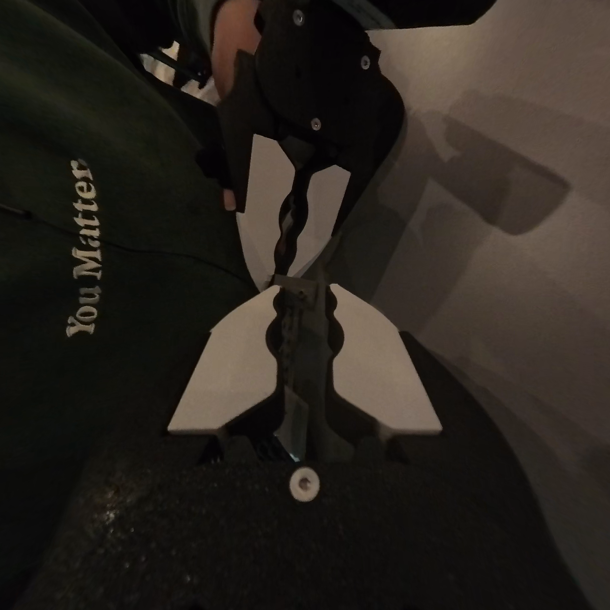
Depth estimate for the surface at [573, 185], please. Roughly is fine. Around 14 cm.
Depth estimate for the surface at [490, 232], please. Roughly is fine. Around 16 cm.
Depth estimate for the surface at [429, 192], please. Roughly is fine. Around 19 cm.
